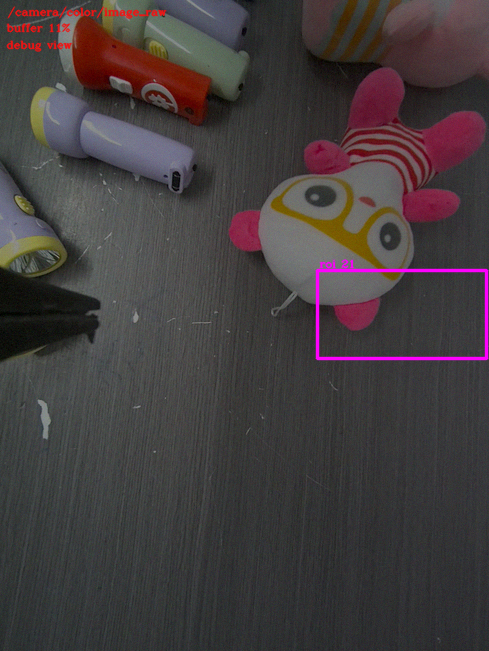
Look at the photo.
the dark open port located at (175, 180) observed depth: 9.4 inches.
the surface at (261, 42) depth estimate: 11.3 inches.
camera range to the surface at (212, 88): 9.9 inches.
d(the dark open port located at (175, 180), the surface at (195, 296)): 4.0 inches.
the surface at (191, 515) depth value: 9.6 inches.
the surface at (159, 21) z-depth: 8.9 inches.
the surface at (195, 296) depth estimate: 10.1 inches.
